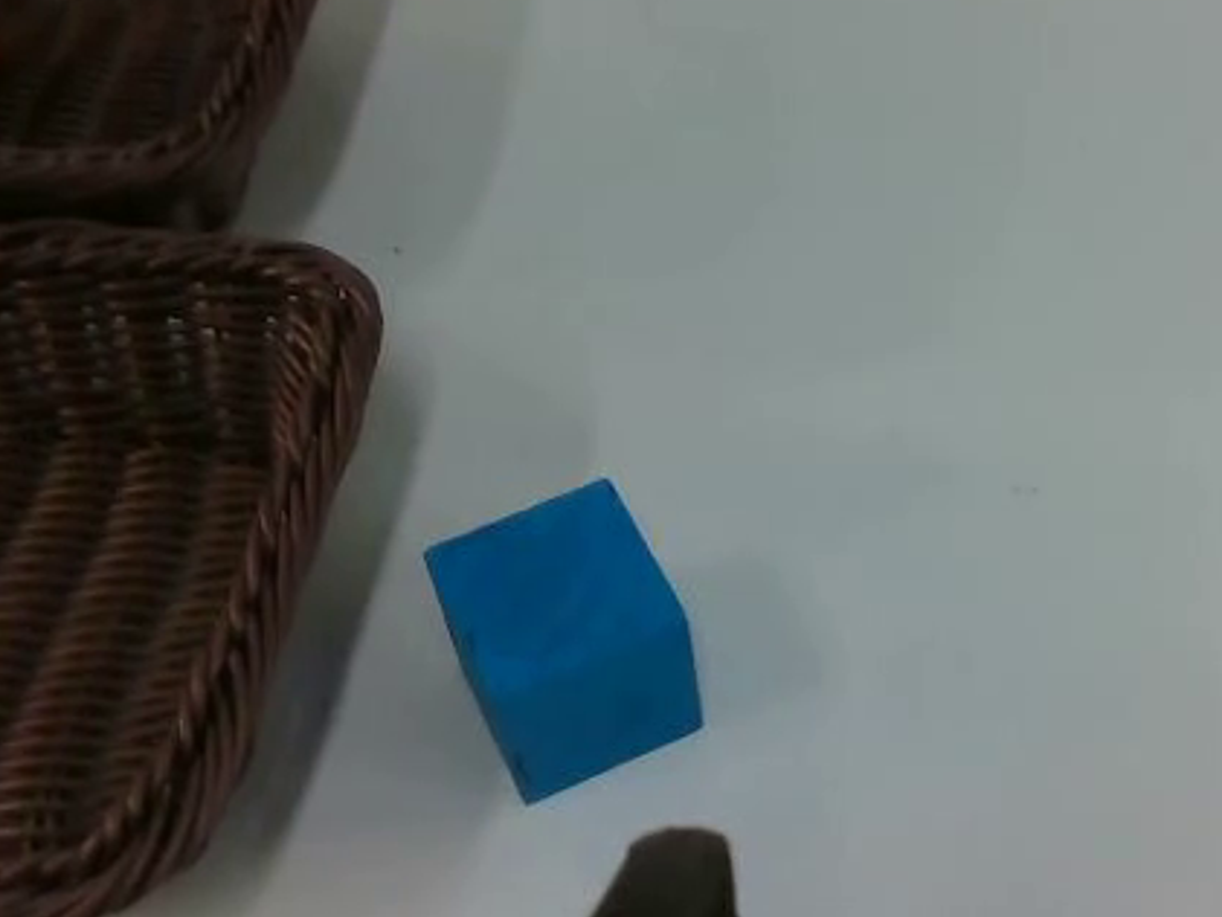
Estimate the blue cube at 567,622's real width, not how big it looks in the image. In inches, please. Around 2.0 inches
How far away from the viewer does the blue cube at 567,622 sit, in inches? Around 16.2 inches
